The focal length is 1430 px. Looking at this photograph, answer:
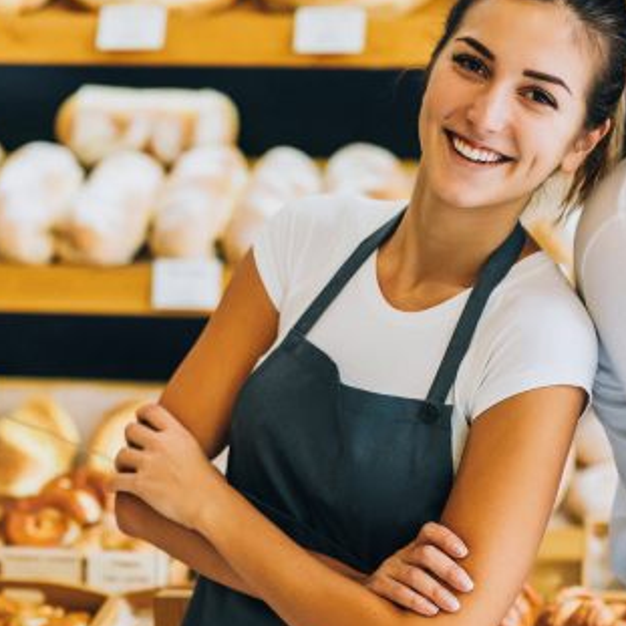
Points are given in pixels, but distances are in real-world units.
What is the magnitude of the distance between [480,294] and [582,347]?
0.13 metres

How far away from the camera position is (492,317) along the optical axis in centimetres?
144

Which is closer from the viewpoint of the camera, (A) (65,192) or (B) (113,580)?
(B) (113,580)

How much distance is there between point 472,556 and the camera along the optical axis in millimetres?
1314

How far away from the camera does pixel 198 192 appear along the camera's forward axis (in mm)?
2859

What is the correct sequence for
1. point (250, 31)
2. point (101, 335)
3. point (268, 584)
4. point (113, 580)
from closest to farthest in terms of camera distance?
point (268, 584), point (113, 580), point (250, 31), point (101, 335)

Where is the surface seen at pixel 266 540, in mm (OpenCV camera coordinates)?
(-45, 222, 1404)

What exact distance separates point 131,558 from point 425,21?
114cm

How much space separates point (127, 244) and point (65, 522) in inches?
24.3

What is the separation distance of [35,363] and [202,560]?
81.2 inches

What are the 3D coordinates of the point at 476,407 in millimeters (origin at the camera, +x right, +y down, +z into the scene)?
(160, 93, 1397)

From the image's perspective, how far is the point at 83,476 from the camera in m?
2.57

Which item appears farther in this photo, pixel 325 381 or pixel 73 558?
pixel 73 558

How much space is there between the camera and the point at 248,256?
165 cm

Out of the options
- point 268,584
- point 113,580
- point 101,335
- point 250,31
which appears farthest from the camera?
point 101,335

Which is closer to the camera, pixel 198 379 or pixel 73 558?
pixel 198 379

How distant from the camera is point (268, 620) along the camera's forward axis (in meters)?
1.47

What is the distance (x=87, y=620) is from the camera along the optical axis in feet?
6.97

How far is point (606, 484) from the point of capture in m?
2.76

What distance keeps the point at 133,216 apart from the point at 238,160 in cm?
28

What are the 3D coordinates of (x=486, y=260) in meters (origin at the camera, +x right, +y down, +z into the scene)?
(0.18, -0.06, 1.50)

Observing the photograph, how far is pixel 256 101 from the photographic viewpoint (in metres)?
3.29

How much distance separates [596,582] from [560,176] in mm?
946
